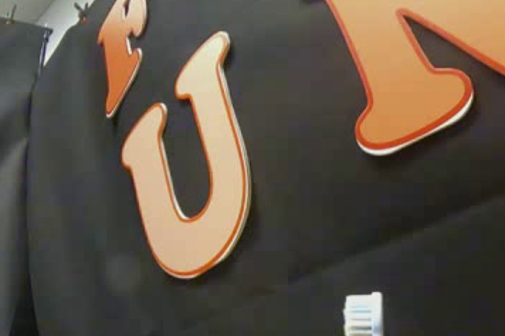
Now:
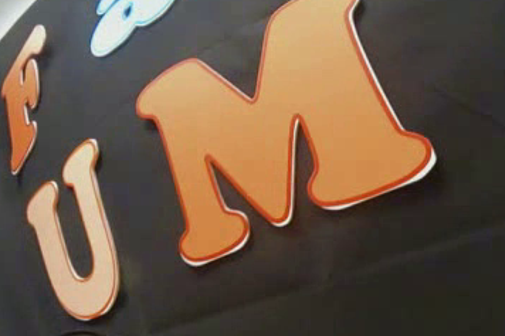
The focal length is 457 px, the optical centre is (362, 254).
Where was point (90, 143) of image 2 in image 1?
[217, 37]
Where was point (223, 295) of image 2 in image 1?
[423, 200]
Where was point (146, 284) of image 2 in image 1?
[293, 202]
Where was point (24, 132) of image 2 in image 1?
[125, 63]
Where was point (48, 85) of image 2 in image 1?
[159, 9]
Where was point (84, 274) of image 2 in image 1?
[196, 209]
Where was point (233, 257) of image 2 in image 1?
[447, 133]
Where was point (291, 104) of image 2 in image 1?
out of view
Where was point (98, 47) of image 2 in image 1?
out of view
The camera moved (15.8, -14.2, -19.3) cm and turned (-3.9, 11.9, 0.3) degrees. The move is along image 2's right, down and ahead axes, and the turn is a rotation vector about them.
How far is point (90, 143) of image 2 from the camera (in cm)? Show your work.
Match in image 1: (217, 37)
Lens distortion: too large to triangulate
Depth ≈ 66.1 cm
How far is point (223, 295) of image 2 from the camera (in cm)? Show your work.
Match in image 1: (423, 200)
Lens distortion: too large to triangulate
Depth ≈ 58.6 cm
